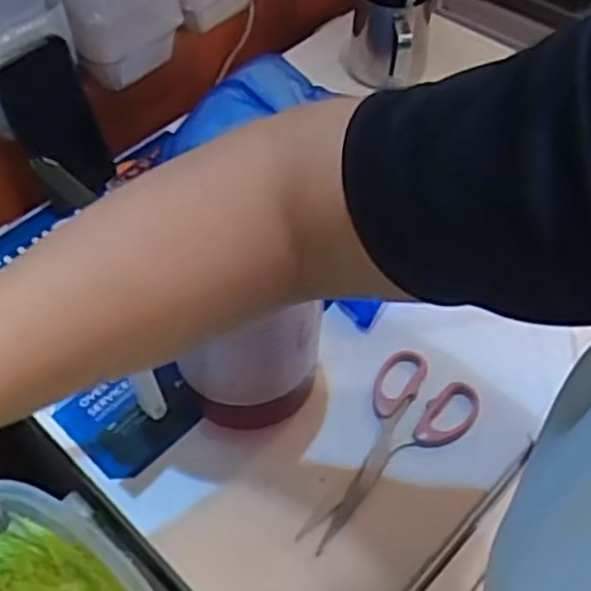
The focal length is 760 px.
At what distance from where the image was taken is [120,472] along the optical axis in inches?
24.06

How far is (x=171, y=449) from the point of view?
0.62m

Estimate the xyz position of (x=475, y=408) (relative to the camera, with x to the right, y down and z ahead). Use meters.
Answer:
(0.149, 0.094, 0.638)

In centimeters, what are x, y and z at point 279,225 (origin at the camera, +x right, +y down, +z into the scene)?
(-0.7, -3.0, 32.6)

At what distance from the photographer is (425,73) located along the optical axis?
1.01 metres

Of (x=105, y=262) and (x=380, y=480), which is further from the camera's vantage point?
(x=380, y=480)

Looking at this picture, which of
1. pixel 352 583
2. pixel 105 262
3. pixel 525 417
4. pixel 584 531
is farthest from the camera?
pixel 525 417

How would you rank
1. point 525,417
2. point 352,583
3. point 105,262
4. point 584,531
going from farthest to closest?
point 525,417, point 352,583, point 105,262, point 584,531

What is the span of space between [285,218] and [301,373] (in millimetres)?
279

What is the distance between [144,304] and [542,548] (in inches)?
6.98

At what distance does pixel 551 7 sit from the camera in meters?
1.12

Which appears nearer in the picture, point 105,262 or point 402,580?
point 105,262

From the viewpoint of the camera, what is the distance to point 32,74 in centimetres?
69.3

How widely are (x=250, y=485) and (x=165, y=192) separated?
337 millimetres

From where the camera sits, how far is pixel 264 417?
2.066 feet

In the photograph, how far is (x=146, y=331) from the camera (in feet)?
1.06

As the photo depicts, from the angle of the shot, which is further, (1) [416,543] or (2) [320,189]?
(1) [416,543]

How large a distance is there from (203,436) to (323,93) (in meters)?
0.40

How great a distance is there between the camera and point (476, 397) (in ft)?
2.10

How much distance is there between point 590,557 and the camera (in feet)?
0.82

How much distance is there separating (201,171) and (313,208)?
5.2 centimetres

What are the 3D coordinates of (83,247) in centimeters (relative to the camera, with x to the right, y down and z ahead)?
(-8.7, -2.0, 31.0)

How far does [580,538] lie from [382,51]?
814mm
